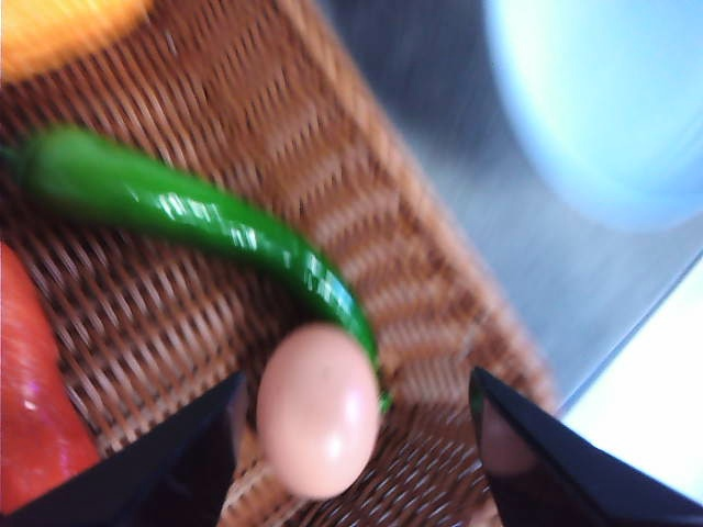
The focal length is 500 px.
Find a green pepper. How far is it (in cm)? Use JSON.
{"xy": [210, 220], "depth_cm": 17.4}
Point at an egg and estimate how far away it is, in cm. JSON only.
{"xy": [320, 410], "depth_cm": 16.6}
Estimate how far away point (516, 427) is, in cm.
9.6
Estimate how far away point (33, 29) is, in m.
0.160
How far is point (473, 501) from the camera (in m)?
0.185
